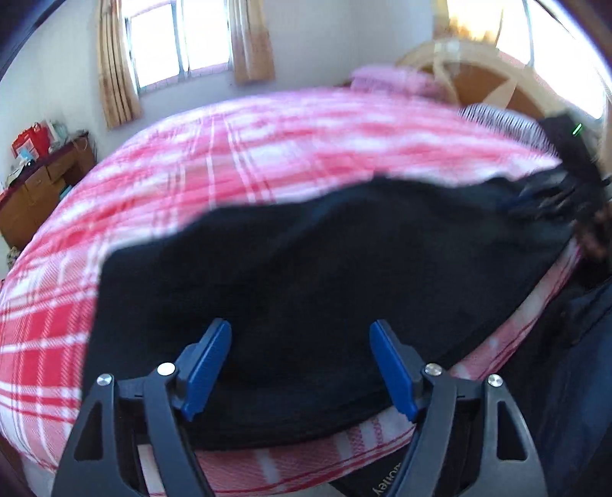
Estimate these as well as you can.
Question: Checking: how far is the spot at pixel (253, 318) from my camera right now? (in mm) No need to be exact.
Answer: 117mm.

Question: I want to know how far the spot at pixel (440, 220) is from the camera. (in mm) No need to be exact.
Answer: 170mm.

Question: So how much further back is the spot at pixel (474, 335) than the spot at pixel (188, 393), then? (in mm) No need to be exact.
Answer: 52mm.

